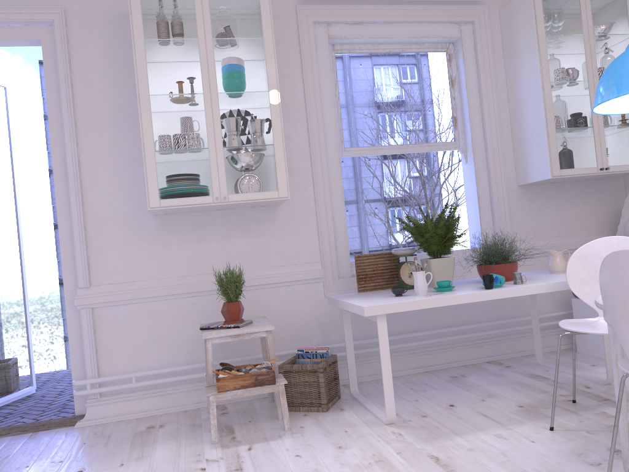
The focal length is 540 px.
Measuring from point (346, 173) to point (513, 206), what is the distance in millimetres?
3436

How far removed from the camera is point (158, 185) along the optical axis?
3.09m

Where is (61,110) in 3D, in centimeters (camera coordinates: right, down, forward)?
(-159, -78, 341)

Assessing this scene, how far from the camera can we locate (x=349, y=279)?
3.74 meters

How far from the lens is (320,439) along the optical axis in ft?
8.74

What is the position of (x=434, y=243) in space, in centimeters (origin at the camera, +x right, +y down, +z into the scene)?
(71, 4, 323)

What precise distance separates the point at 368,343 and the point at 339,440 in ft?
3.88

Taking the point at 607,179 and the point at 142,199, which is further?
the point at 607,179

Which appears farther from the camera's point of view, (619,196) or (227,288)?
(619,196)

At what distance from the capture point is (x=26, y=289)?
13.8ft

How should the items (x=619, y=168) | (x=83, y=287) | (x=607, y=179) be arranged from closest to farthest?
(x=83, y=287)
(x=619, y=168)
(x=607, y=179)

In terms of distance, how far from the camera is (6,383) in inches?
155

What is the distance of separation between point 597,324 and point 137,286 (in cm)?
261

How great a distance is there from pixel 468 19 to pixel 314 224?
1922 millimetres

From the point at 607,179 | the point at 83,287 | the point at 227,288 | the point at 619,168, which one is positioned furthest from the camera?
the point at 607,179

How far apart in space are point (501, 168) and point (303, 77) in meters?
1.60

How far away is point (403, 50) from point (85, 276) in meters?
2.72

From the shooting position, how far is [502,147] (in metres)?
4.02

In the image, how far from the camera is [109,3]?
11.3ft

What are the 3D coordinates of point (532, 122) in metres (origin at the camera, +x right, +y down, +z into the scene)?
(1.53, -0.79, 3.81)

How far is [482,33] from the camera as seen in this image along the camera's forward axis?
4.03 m

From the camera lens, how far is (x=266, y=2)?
327 cm

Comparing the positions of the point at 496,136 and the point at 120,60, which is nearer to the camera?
the point at 120,60
